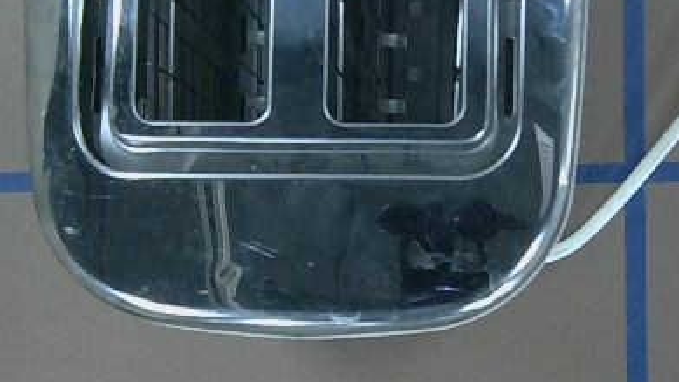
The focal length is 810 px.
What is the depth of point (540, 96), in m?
0.217
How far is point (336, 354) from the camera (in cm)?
40.3
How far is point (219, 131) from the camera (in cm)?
22.0
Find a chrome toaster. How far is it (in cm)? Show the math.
Pixel: (302, 67)
Edge pixels: (28, 89), (582, 89)
Apparent span = 582 - 28 = 554 px
Physical span: about 15.1 cm
Depth = focal length * physical span / apparent span = 810 * 15.1 / 554 = 22.1 cm
